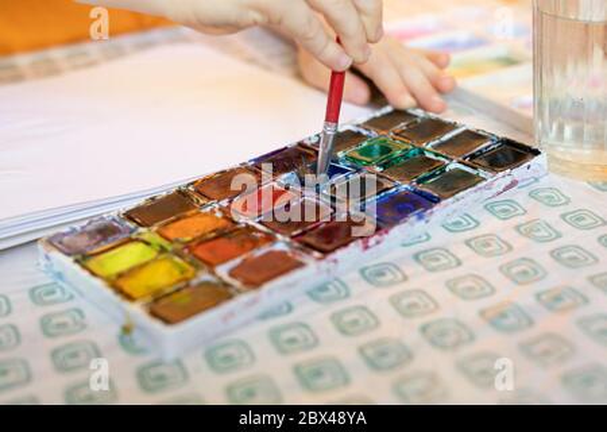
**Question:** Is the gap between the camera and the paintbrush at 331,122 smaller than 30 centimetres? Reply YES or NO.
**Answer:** NO

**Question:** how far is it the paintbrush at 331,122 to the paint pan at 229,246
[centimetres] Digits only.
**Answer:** 7.8

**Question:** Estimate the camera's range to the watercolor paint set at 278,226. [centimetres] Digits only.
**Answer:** 46.9

